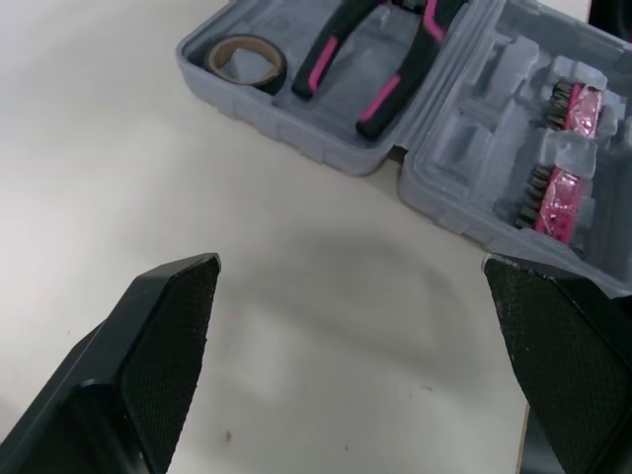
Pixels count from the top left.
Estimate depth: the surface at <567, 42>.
26.3 cm.

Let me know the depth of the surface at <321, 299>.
16.4 cm.

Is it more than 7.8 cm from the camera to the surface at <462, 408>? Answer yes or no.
Yes.

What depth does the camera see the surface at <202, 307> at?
9.0 cm.

